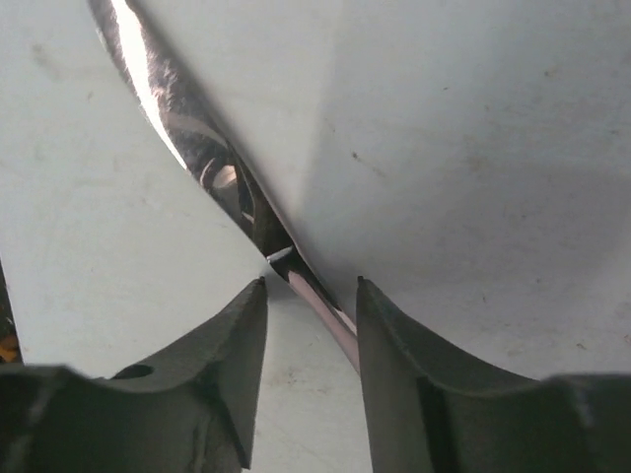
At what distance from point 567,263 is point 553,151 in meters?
0.04

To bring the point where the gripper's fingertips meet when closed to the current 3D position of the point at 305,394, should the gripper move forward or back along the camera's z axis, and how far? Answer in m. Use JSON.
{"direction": "forward", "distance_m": 0.033}

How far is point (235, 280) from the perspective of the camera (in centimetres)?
15.0

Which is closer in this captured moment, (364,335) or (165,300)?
(364,335)

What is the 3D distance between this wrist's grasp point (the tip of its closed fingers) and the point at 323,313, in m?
0.01

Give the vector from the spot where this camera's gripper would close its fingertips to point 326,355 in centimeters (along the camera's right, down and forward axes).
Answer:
(0.6, 3.1, 2.1)

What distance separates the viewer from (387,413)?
8.4 centimetres

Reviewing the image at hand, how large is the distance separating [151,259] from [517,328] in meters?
0.14

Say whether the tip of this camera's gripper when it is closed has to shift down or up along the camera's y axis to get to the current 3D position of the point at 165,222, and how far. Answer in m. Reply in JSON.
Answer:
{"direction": "up", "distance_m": 0.022}

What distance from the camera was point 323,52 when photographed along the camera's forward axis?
11.2 cm

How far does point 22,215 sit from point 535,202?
16.5 cm

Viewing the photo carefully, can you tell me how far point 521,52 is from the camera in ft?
0.37

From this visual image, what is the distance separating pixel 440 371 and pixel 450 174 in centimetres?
7.4

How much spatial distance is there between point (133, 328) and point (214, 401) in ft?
0.35

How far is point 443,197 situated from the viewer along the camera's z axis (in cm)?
13.4

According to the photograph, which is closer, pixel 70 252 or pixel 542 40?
pixel 542 40

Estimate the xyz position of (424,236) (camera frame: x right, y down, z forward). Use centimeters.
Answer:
(3.6, 0.0, 14.2)

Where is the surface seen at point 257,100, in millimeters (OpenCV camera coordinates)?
(-16, -38, 118)

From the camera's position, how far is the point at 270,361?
0.17 metres

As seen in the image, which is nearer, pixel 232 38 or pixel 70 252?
pixel 232 38

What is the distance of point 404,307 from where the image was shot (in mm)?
157

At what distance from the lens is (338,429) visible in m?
0.20

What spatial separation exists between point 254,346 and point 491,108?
0.09 meters

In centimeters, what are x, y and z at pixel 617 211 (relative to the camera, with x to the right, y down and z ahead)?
(9.9, -0.8, 13.8)

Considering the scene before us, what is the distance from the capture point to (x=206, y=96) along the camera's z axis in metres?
0.12
